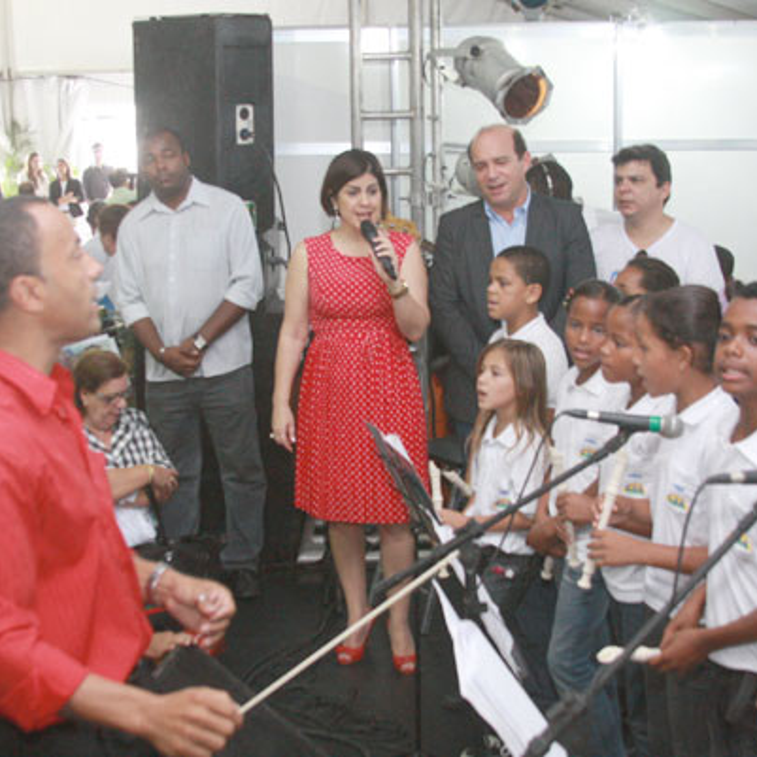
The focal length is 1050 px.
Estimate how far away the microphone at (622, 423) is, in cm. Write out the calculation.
Opposite edges: (561, 415), (682, 424)
Real size across the line of sight ≈ 20.4 cm
Size in the image = √((682 − 561)² + (424 − 415)²) = 121 px
Distance from the camera = focal length × real size / size in the image = 1050 × 20.4 / 121 = 177.0 cm
